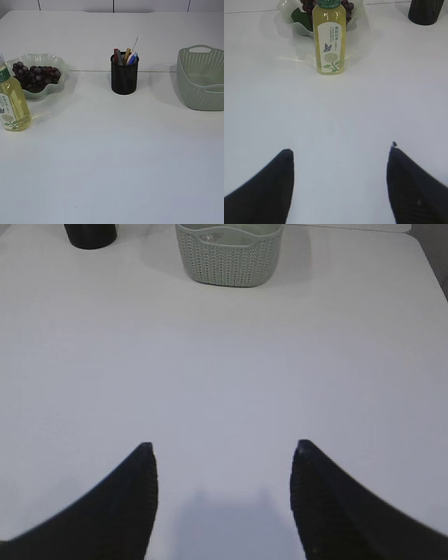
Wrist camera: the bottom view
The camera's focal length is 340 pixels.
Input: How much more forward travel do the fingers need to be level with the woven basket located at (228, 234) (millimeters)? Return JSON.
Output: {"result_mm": 385}
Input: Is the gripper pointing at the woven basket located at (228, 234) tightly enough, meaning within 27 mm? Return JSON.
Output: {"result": false}
